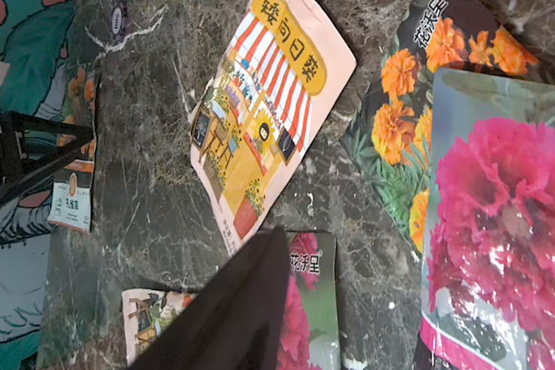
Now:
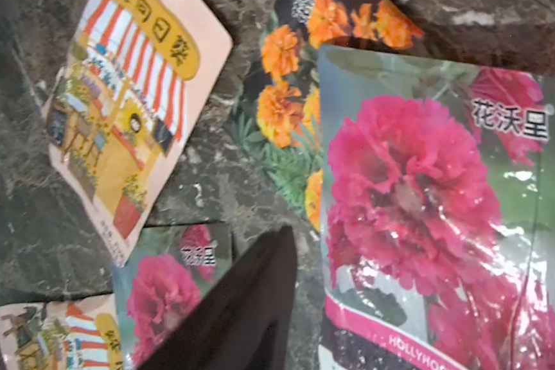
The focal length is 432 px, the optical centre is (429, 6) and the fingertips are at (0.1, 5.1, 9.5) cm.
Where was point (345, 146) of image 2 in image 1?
[455, 165]
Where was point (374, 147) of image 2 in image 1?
[484, 168]
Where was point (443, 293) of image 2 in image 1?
[547, 329]
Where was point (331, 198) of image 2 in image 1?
[436, 218]
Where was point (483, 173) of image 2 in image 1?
out of view
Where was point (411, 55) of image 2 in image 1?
[525, 80]
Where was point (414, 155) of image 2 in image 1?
[524, 178]
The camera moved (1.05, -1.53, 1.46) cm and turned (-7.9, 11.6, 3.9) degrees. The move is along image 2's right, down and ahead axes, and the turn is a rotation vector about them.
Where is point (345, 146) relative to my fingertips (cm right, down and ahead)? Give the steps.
Match in image 1: (455, 165)
Lens distortion: small
Corrected for the turn = (455, 165) rotated by (7.9, -11.6, -3.9) degrees = (376, 102)
Shift in y = 102 - 146 = -44 px
Pixels from centre = 102 - 6 = 96 px
Depth = (focal length × move down - pixels from centre × move ahead) / shift = (432 × (-1.53) - 96 × 1.46) / (-44) = (-660.96 - 140.16) / (-44) = -801.12 / (-44) = 18.2 cm
Right of the camera ≈ -3.5 cm
Down from the camera ≈ 5.5 cm
Offset = (right, down, depth) - fingertips = (-3.5, 5.5, 18.2) - (0.1, 5.1, 9.5) = (-3.6, 0.4, 8.7) cm
If I closed now, would that point be between the fingertips? no
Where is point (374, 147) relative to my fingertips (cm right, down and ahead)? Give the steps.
Match in image 1: (484, 168)
Lens distortion: small
Corrected for the turn = (484, 168) rotated by (7.9, -11.6, -3.9) degrees = (404, 101)
Shift in y = 101 - 147 = -46 px
Pixels from centre = 101 - 6 = 95 px
Depth = (focal length × move down - pixels from centre × move ahead) / shift = (432 × (-1.53) - 95 × 1.46) / (-46) = (-660.96 - 138.7) / (-46) = -799.66 / (-46) = 17.4 cm
Right of the camera ≈ -2.2 cm
Down from the camera ≈ 5.3 cm
Offset = (right, down, depth) - fingertips = (-2.2, 5.3, 17.4) - (0.1, 5.1, 9.5) = (-2.3, 0.2, 7.9) cm
If I closed now, would that point be between the fingertips? no
